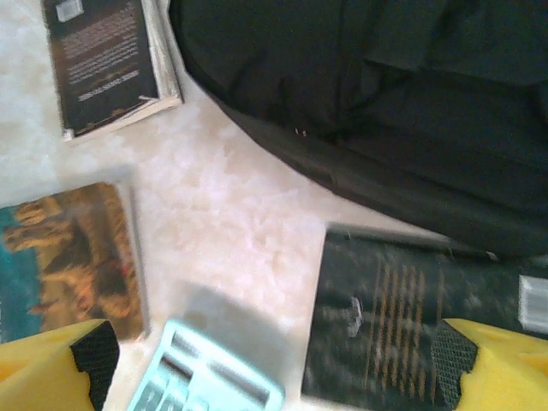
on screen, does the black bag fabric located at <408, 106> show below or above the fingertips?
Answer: The black bag fabric located at <408, 106> appears above the fingertips in the image.
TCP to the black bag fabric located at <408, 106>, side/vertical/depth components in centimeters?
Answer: It's 10.2 cm to the right, 3.2 cm up and 19.3 cm forward.
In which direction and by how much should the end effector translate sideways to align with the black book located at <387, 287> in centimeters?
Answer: Close to 9.8 cm to the right.
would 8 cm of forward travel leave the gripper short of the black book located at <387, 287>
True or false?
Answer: True.
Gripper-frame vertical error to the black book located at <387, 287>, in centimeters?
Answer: The up/down offset of the black book located at <387, 287> from the tool axis, in the tool frame, is 11.5 cm down.
